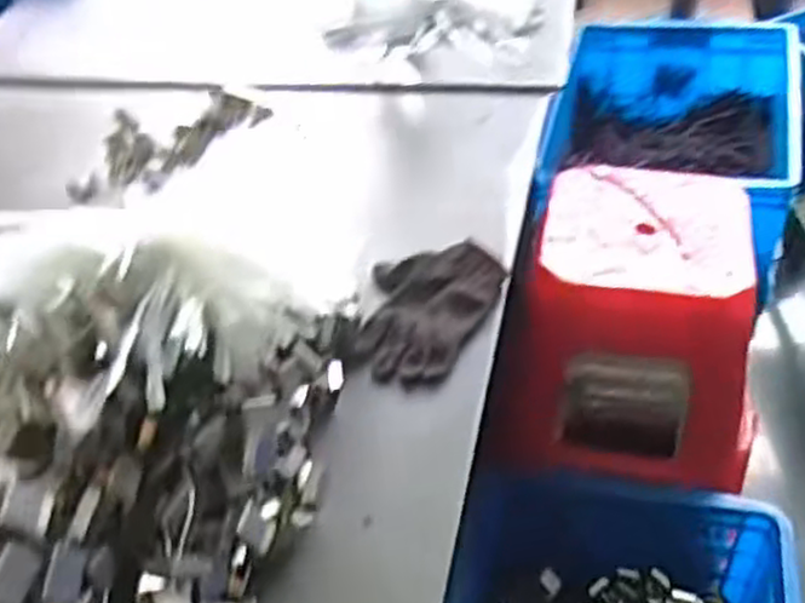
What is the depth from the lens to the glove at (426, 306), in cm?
91.1
